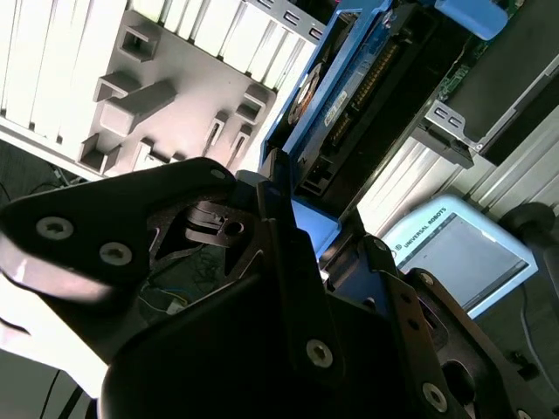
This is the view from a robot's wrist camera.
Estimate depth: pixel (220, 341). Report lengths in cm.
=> ~6.6cm
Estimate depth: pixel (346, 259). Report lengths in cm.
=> ~13.3cm
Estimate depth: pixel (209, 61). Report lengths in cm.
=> ~42.7cm
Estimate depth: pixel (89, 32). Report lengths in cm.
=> ~42.3cm
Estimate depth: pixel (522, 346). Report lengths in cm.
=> ~178.8cm
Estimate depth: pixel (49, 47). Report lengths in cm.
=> ~43.3cm
